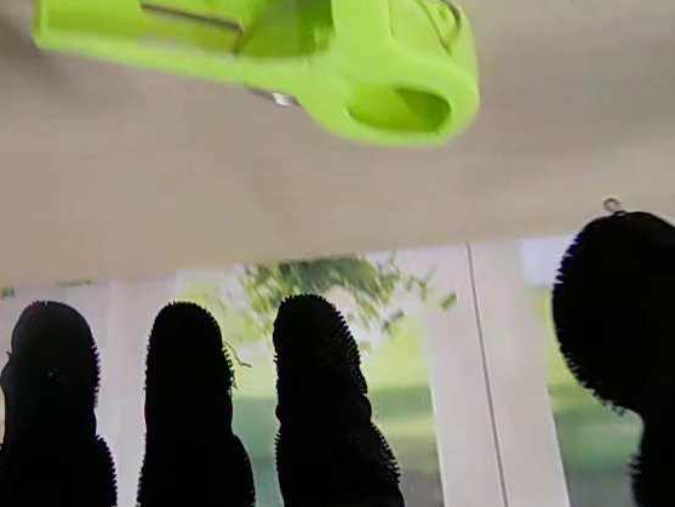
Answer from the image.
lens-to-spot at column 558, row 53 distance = 10.2 in
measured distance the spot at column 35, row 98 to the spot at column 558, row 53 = 7.9 in
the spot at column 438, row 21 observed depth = 8.3 in
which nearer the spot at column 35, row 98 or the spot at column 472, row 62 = the spot at column 472, row 62
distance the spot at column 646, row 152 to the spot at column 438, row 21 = 8.3 in
